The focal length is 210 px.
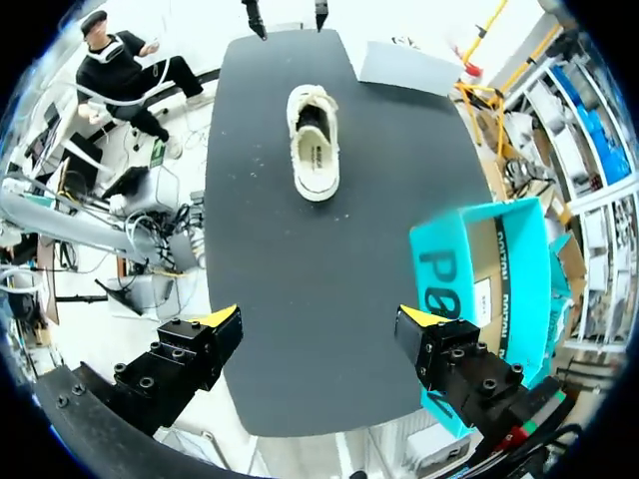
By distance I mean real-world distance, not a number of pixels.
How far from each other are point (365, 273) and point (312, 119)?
11.46 inches

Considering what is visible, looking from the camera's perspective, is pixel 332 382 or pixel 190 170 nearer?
pixel 332 382

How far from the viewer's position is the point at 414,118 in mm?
433

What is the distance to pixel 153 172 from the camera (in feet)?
2.61

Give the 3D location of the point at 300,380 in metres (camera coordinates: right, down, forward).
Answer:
(-0.040, 0.266, 0.325)

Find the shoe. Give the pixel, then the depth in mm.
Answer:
[312,140], 336 mm

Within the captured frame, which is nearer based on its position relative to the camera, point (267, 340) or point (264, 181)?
point (267, 340)

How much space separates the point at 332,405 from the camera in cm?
31.8

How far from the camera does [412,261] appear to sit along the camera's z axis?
0.37m

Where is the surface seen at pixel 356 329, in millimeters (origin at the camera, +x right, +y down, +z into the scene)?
(63, 165, 347)

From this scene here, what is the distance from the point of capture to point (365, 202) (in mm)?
385

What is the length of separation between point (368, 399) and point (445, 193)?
18.47 inches

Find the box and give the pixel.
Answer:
(504,270)

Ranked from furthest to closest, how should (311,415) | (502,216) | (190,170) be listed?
(190,170) > (502,216) > (311,415)

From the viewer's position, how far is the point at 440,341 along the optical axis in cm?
6.2

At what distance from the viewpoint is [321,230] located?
0.37m

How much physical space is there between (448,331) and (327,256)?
0.30 meters

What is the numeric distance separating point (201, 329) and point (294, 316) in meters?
0.29

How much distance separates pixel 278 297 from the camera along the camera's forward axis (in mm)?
347
